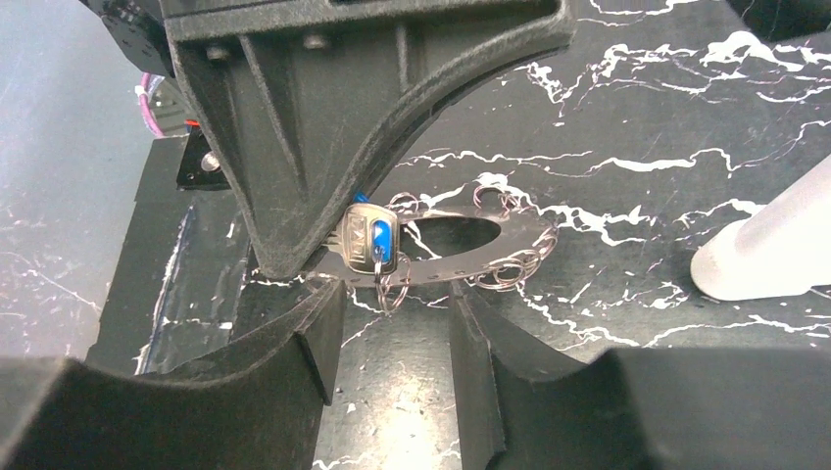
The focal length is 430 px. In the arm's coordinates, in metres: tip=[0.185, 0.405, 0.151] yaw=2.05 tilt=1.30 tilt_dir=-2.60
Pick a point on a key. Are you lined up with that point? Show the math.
Key: at (362, 240)
Spot straight below the gripper: (393, 289)
Error right in the picture ≈ -0.006 m
Error up in the picture ≈ 0.011 m
Picture right, in the arm's axes = (cos(yaw), sin(yaw)) = (cos(2.05), sin(2.05)) = (-0.461, 0.887)
Picture up, in the arm's axes = (-sin(yaw), cos(yaw)) = (-0.887, -0.461)
Move = error right · picture right + error up · picture up = -0.006 · (-0.461, 0.887) + 0.011 · (-0.887, -0.461) = (-0.007, -0.010) m
Goal = tip + move = (0.185, 0.405) + (-0.007, -0.010) = (0.178, 0.395) m
Length of the move = √((-0.007)² + (-0.010)²) = 0.012 m
Lined up (within 0.02 m)? 0.012 < 0.02, so yes
